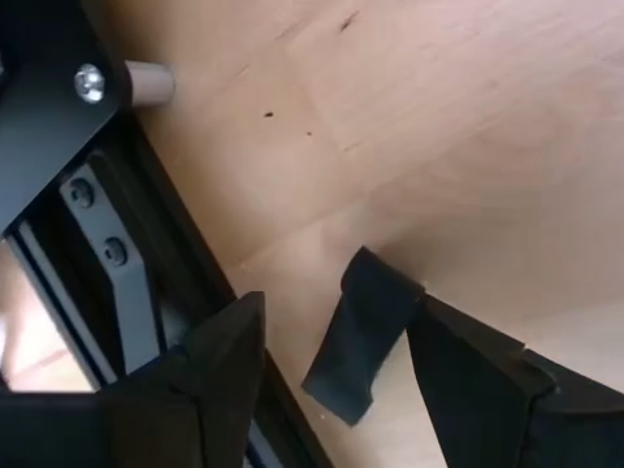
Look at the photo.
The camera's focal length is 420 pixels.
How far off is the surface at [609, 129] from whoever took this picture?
9.3cm
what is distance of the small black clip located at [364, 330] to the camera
11.1cm
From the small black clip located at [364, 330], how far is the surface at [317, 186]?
4.3cm
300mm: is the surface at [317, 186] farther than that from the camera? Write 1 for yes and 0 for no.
0
